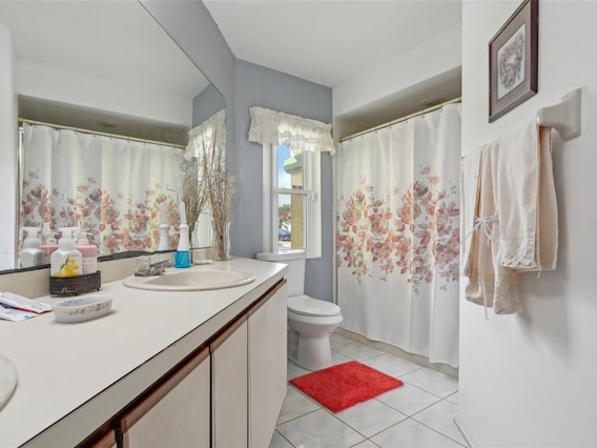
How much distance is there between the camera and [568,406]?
0.94 meters

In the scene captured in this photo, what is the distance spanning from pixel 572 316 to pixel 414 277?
152 cm

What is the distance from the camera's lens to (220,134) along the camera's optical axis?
217cm

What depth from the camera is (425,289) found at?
2423 millimetres

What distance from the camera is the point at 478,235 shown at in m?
1.29

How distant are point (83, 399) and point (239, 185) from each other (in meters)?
2.18

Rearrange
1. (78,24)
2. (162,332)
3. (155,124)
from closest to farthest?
(162,332) → (78,24) → (155,124)

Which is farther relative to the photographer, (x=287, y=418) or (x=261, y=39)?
(x=261, y=39)

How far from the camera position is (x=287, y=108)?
281cm

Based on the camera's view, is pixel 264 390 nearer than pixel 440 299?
Yes

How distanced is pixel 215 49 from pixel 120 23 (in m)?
0.99

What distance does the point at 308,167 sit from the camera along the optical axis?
2.98 metres

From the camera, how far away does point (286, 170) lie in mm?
2894

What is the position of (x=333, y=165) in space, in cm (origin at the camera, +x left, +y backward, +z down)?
(-33, -309, -55)

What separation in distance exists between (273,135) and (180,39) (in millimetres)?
1076

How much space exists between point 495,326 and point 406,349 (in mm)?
1278

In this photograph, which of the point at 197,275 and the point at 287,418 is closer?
the point at 197,275

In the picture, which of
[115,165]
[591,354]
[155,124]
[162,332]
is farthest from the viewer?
[155,124]

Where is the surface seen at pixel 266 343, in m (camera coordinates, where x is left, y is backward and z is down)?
(0.13, -1.32, 0.48)

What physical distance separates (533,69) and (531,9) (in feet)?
0.61

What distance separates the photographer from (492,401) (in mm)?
1347

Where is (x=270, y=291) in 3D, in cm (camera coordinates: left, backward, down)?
(12, -142, 29)

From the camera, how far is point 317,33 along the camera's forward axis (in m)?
2.28
